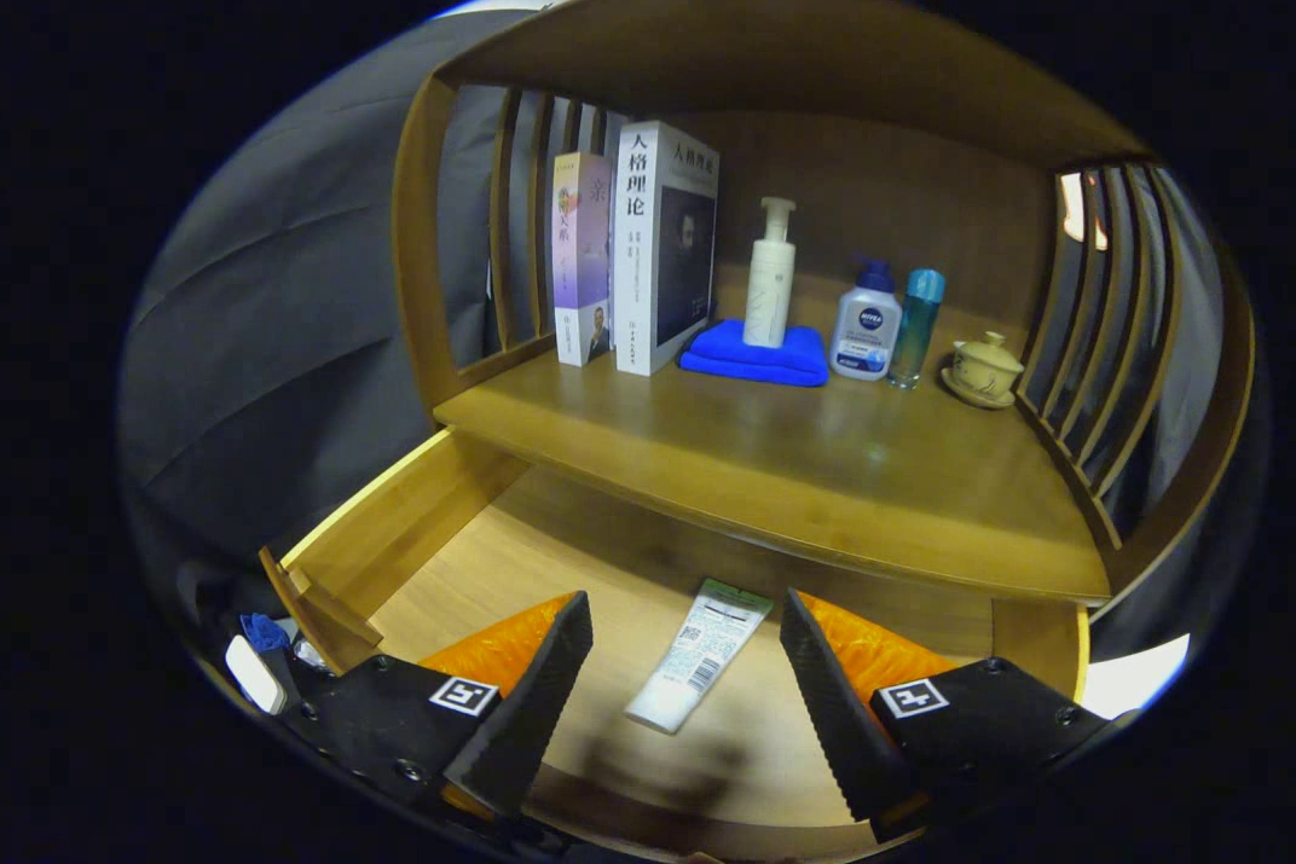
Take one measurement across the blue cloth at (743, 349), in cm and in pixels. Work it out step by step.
True size ≈ 12.5 cm
Endpoints: (690, 344), (825, 359)
Apparent size = √((825 − 690)² + (359 − 344)²) = 136 px
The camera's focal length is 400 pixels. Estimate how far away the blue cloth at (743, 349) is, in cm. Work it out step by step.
Depth = focal length × true size ÷ apparent size = 400 × 12.5 ÷ 136 = 36.8 cm
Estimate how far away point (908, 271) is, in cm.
36.7
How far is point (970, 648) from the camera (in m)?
0.22
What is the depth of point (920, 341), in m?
0.33
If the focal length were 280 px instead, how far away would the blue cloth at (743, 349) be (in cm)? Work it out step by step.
Depth = focal length × true size ÷ apparent size = 280 × 12.5 ÷ 136 = 25.7 cm
